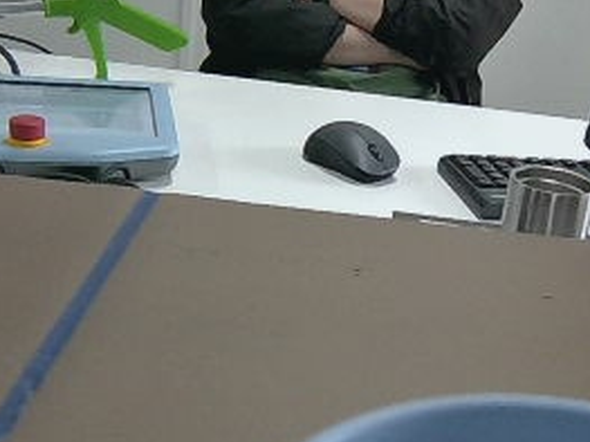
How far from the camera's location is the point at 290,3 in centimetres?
137.7

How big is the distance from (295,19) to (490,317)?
3.032 feet

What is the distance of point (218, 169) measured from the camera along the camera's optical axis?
0.981m

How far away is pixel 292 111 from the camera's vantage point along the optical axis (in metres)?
1.195

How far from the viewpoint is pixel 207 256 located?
0.545 meters

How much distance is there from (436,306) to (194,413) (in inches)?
6.04

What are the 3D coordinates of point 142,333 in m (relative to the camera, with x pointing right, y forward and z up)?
(-0.066, 0.466, -0.049)

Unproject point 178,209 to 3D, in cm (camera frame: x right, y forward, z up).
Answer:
(-6.5, 60.3, 0.6)

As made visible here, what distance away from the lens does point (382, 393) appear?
0.432 meters

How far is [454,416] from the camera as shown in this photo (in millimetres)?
170

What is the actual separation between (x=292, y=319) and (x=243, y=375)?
0.189 ft

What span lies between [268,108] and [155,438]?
82.9 centimetres

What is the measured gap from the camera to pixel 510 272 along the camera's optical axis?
56.0cm

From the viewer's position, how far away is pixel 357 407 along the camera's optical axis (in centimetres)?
42.2

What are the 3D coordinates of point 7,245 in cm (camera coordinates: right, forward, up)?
(-14.1, 53.8, -1.2)

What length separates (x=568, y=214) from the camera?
643 millimetres
